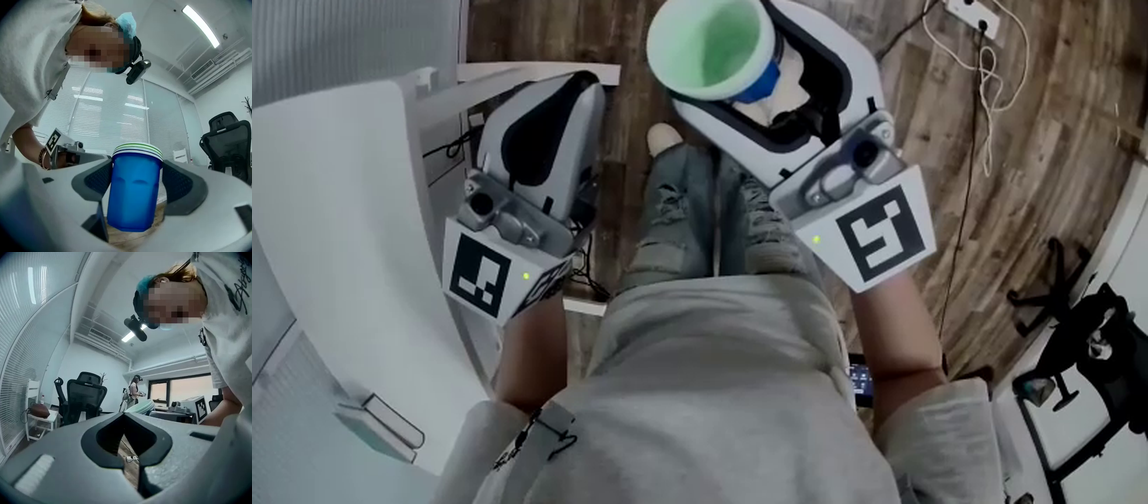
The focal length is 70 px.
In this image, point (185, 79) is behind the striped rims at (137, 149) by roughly 6.5 feet.
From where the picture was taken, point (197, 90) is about 5.9 feet away.
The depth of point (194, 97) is 7.0 feet.
